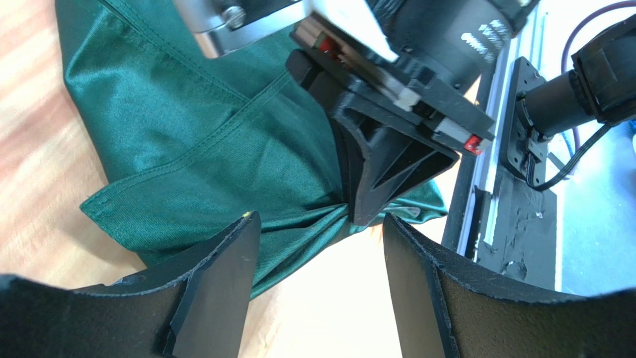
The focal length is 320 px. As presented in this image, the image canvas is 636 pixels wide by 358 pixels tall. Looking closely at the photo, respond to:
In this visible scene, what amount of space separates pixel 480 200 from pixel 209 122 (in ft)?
0.871

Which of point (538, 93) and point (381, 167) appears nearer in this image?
point (381, 167)

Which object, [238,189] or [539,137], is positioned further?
[539,137]

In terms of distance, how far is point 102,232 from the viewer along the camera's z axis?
0.160 m

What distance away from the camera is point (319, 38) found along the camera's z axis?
13.5cm

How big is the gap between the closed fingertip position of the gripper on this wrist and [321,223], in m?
0.062

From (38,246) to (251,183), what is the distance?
10.8 cm

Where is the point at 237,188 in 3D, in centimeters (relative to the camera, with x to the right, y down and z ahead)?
(-5.3, 0.4, 20.2)

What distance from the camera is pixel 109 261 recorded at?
0.158 metres

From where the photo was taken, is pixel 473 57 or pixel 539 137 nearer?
pixel 473 57

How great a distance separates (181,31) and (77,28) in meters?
0.055

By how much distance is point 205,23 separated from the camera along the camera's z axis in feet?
0.305

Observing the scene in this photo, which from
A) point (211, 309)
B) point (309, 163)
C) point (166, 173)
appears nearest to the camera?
point (211, 309)

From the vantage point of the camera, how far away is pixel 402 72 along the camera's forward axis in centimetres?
11.3

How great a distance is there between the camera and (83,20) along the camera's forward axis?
7.05 inches

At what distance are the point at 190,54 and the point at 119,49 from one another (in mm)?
39

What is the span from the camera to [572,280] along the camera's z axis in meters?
0.354

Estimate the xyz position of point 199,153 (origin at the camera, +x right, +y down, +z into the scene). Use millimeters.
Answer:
(-74, -17, 194)

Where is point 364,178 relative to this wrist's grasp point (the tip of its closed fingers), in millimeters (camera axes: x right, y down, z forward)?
(24, -21, 27)

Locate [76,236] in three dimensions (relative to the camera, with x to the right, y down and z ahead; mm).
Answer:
(-119, 26, 154)

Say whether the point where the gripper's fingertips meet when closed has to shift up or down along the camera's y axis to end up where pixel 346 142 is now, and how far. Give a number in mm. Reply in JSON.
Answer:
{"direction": "up", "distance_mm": 39}

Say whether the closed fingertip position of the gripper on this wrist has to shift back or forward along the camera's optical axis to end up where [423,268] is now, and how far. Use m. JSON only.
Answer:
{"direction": "back", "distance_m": 0.059}

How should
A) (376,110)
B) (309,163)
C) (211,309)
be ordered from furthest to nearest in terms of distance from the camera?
(309,163), (376,110), (211,309)

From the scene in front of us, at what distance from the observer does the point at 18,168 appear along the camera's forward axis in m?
0.151

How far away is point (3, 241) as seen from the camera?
14.1cm

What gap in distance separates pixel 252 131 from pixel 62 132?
0.332 feet

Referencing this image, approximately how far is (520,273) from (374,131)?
258 mm
